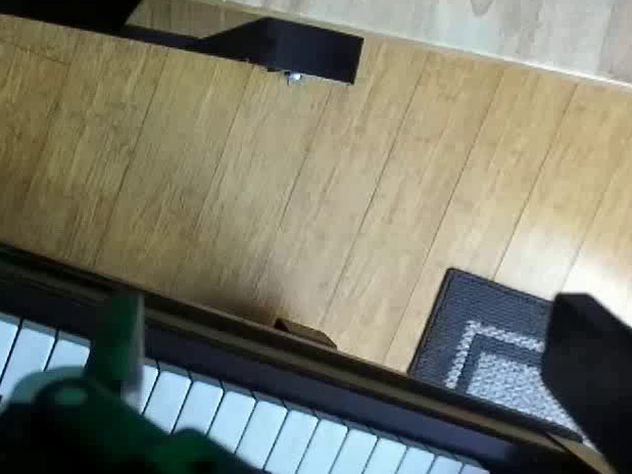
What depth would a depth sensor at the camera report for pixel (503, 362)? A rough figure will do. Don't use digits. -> One hundred thirty-nine centimetres
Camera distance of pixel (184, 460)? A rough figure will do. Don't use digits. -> Nine centimetres
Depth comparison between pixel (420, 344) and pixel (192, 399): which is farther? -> Pixel (420, 344)
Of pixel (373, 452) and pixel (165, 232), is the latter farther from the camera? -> Yes
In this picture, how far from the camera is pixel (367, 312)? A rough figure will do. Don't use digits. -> One hundred thirty centimetres
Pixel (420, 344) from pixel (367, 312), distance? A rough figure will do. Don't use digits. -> Twelve centimetres
